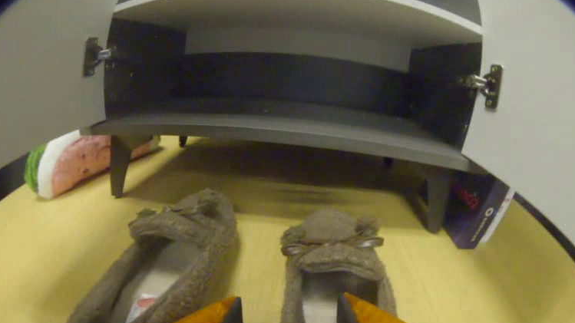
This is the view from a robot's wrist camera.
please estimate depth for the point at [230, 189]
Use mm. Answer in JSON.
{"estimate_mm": 366}
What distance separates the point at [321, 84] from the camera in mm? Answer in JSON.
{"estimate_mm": 506}
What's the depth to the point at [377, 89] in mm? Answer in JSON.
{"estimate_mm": 491}
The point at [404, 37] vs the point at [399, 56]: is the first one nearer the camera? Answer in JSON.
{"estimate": true}
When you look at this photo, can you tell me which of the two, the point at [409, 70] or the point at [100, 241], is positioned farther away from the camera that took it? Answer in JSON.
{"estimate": "point at [409, 70]"}
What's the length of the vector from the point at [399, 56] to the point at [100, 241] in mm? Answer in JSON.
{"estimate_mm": 628}
